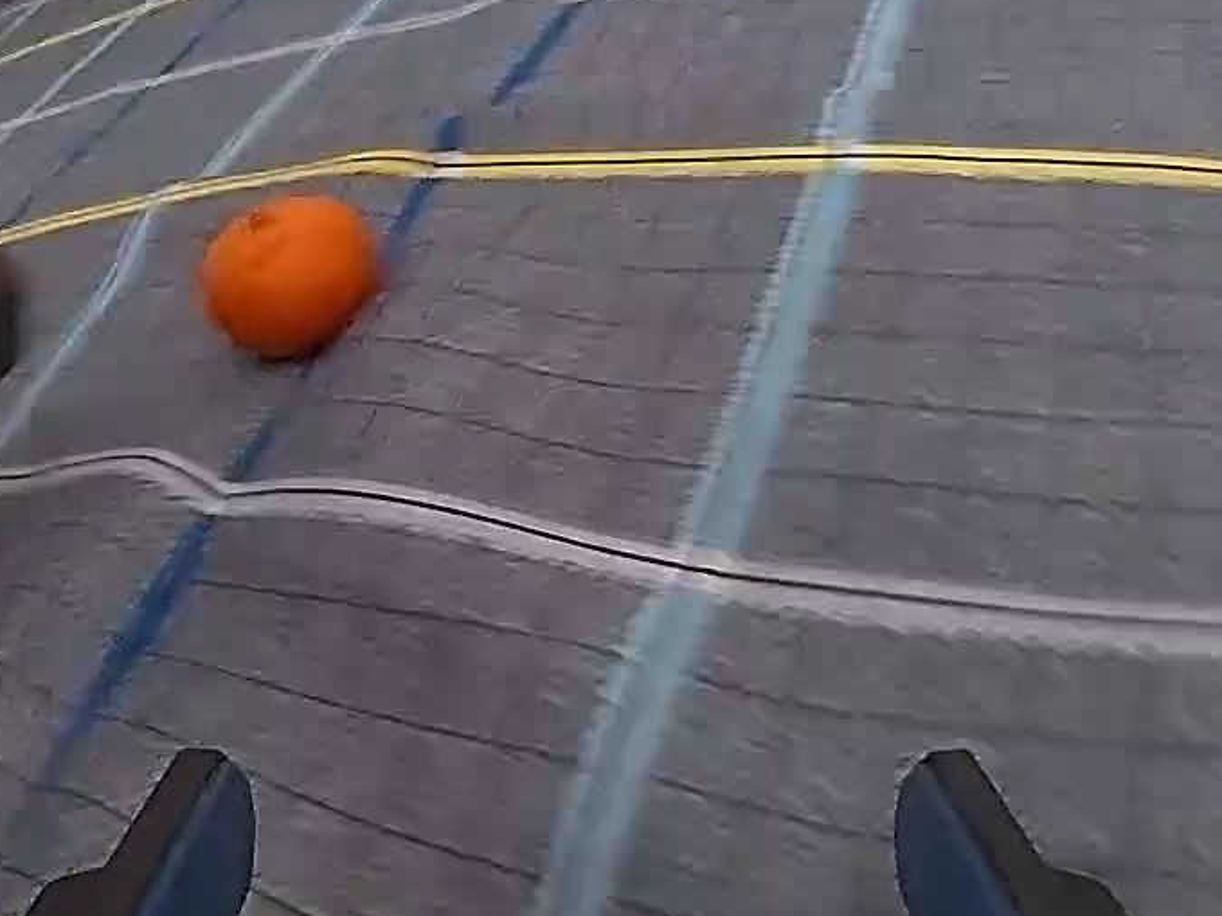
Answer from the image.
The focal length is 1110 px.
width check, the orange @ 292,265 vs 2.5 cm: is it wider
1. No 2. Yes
2

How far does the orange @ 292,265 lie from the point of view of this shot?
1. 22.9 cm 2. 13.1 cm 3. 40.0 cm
1

